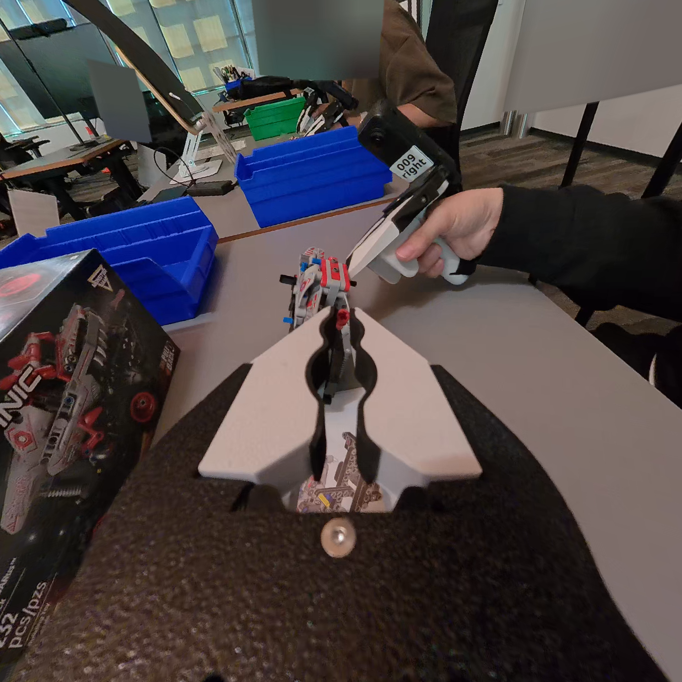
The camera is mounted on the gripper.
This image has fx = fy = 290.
the depth at point 127,327? 27.5 cm
Point 299,249 is how far from the camera? 49.9 cm
distance camera point 34,9 471.4 cm
So which is further, point 12,399 or point 25,20? Point 25,20
Which lies at a shorter distance from the camera: point 586,160 or point 643,258? Point 643,258
distance from point 25,20 to point 643,258? 884.6 cm
